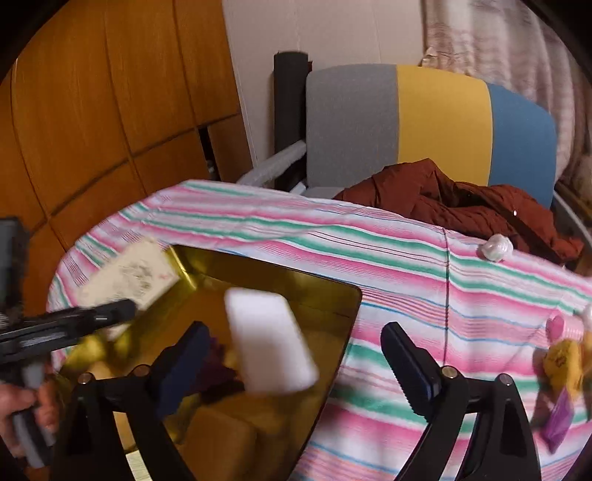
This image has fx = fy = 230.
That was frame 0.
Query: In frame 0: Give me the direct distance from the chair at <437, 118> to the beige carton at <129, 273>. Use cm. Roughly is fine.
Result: 92
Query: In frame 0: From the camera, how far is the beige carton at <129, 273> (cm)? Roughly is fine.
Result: 16
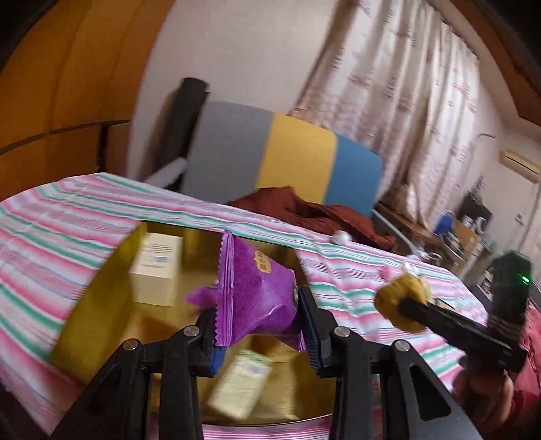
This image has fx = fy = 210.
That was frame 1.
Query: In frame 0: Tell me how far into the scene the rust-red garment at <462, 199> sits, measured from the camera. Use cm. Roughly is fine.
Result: 40
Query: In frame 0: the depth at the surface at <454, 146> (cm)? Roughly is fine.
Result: 59
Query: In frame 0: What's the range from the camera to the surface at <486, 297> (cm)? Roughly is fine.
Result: 20
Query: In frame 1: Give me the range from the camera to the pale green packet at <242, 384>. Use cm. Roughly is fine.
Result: 15
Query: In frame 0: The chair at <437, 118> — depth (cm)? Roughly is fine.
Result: 57
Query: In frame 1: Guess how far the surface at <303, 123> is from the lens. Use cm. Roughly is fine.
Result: 101
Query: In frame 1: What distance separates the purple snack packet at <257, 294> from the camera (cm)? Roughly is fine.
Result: 9
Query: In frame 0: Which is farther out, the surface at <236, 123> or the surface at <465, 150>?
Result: surface at <236, 123>
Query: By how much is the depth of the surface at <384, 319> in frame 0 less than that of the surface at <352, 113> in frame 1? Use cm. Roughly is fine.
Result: 89
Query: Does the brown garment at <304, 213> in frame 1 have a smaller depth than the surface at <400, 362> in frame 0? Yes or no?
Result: no
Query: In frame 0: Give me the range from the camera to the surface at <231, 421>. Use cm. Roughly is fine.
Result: 11
